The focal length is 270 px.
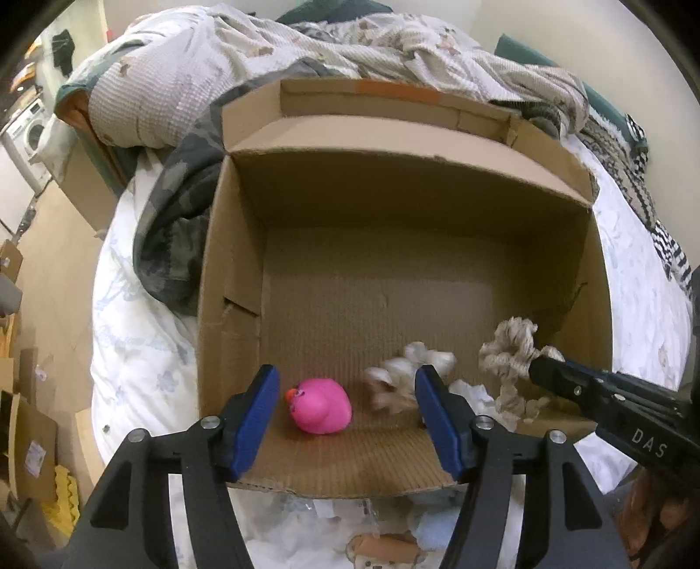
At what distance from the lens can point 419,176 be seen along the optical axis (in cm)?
15.3

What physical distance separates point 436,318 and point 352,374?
8.7 cm

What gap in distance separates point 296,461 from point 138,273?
202 millimetres

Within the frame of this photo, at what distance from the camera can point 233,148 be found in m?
0.133

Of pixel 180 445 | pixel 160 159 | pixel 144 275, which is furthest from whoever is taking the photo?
pixel 160 159

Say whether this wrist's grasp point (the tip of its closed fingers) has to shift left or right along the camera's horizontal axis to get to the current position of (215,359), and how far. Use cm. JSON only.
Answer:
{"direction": "left", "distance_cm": 6.8}

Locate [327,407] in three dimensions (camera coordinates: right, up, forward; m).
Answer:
(-0.014, -0.076, 0.177)

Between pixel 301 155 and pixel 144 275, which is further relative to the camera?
pixel 144 275

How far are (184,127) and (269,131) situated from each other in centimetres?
21.1

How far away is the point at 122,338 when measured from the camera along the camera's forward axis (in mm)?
205

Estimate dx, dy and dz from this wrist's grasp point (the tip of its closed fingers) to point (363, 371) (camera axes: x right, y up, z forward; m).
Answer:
(0.014, -0.025, 0.082)

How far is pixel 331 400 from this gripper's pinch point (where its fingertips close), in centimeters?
6.5

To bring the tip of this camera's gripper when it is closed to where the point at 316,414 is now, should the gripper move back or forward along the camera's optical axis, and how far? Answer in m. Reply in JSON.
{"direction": "forward", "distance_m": 0.040}

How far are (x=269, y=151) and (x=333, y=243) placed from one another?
11.1 centimetres

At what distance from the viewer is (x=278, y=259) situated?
0.227 metres

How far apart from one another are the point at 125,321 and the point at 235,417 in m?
0.240

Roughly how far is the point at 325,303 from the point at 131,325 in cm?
20.5

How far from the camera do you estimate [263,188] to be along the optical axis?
0.547 feet

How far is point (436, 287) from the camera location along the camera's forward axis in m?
0.232

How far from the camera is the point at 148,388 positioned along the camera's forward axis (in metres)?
0.187

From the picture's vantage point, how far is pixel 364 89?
0.237m

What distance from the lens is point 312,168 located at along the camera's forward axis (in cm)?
14.9

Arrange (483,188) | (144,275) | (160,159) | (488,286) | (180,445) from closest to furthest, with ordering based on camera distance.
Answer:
(180,445), (483,188), (144,275), (488,286), (160,159)

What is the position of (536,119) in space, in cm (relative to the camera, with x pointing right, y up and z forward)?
(21.8, 20.6, 20.2)

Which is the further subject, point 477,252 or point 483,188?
point 477,252

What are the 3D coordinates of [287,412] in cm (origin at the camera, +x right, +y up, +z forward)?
(-4.8, -9.3, 19.9)
